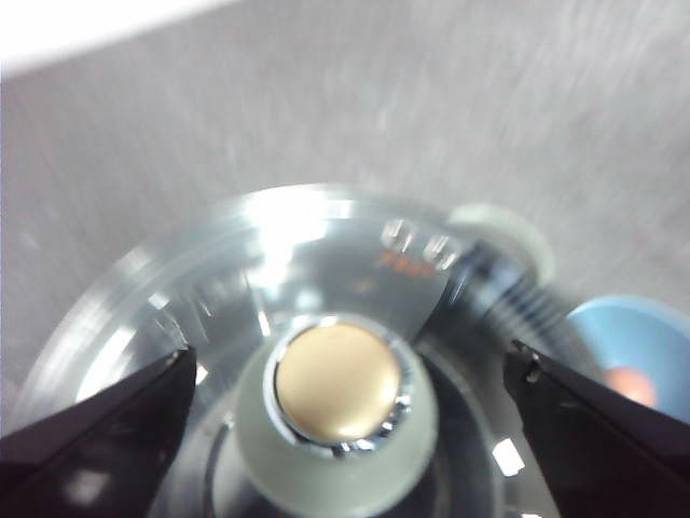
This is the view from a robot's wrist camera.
Question: Tell me if the blue bowl seen at (631, 331) is further right than the fingers. (yes/no)
Answer: Yes.

Question: How far forward along the approach axis does the blue bowl seen at (631, 331) sit relative to the gripper's fingertips (mm)? Tell me briefly.
Answer: 196 mm or so.

